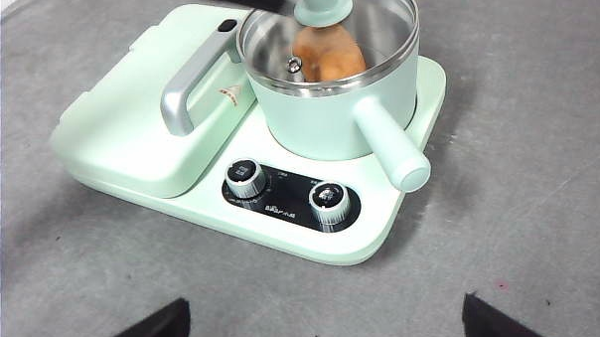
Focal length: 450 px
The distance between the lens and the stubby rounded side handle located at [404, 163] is thirty-two centimetres.
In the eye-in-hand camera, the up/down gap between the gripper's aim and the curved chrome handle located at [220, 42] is six centimetres up.
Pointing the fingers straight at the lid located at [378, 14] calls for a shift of five centimetres to the right and nine centimetres up.
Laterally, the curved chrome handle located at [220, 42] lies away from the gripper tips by ten centimetres to the left.
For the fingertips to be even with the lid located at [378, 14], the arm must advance thirty-five centimetres.
